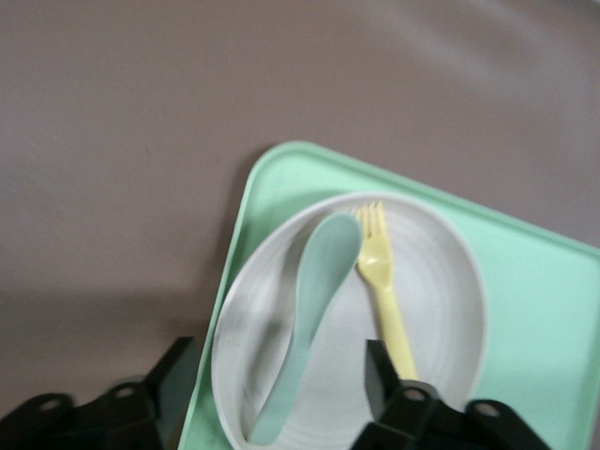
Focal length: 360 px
Question: how far away is the surface at x=168, y=107 from the surface at x=50, y=312
Report lengths in inches.
Answer: Roughly 5 in.

Question: How far does the camera sit from the fork seen at x=384, y=291 (inches)?
Answer: Roughly 10 in.

Question: Estimate the distance from the camera to the surface at x=198, y=197. Report lengths in inches.
Answer: Roughly 9 in.

Question: How far into the scene is the plate seen at x=441, y=309, counting from the camera (inches)?
Answer: Roughly 11 in.

Question: What depth does the camera see the surface at x=50, y=312 at (inches)?
Answer: Roughly 8 in.

Question: Estimate depth: the surface at x=482, y=277. Report lengths in inches.
Answer: Roughly 11 in.

Question: Along the viewing direction, how far away is the surface at x=67, y=295 (inches)?
Answer: Roughly 8 in.

